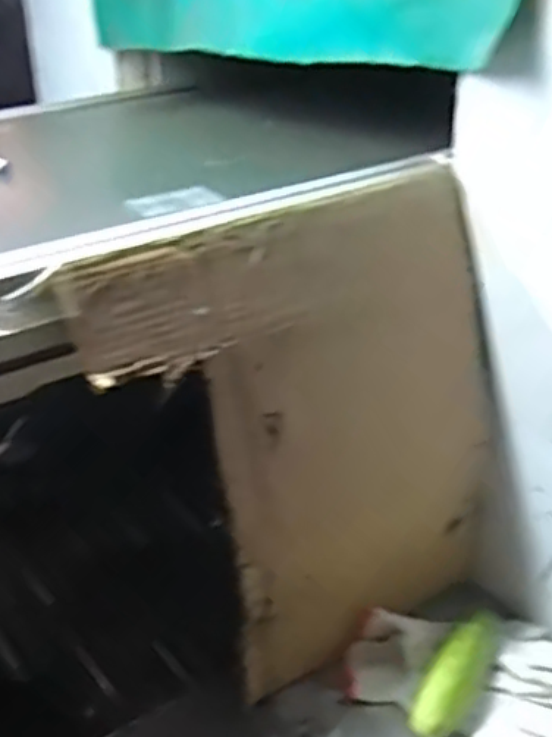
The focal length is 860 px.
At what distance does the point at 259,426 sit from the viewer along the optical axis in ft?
2.029

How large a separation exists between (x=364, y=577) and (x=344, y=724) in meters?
0.117

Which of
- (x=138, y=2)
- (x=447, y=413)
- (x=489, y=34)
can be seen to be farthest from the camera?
(x=138, y=2)

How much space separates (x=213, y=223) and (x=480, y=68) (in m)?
0.235

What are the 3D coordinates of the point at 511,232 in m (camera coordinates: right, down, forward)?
(0.184, -0.107, 0.693)

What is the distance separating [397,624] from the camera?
0.741m

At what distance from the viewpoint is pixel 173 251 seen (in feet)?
1.870

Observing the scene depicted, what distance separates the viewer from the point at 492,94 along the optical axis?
0.659 meters

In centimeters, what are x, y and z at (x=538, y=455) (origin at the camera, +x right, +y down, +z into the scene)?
(21.4, 7.2, 72.7)

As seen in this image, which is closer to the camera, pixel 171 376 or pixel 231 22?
pixel 171 376

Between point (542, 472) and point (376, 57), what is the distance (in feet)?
1.224

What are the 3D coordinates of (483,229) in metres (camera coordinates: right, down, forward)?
(0.166, -0.112, 0.708)

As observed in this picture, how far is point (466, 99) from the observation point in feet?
2.226

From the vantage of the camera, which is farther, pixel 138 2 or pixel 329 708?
pixel 138 2

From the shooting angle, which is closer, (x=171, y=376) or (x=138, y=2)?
(x=171, y=376)

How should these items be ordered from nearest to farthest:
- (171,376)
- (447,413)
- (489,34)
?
(171,376) → (489,34) → (447,413)

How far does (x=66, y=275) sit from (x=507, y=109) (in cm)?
35.6

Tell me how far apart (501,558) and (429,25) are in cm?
46.0

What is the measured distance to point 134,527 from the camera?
933 mm

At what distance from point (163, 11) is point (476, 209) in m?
0.481

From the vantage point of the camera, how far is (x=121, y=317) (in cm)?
54.9

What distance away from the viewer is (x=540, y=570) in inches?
30.02

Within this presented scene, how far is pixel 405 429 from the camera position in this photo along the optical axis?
70.6cm
